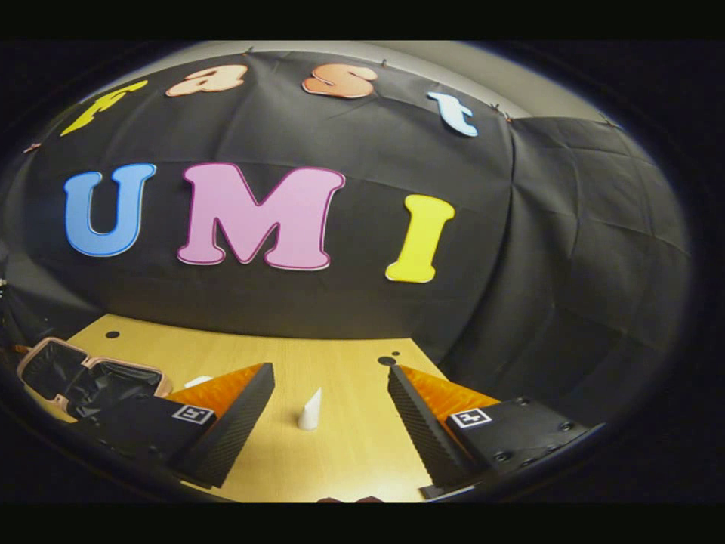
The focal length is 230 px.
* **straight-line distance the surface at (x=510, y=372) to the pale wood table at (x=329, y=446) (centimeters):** 77.0
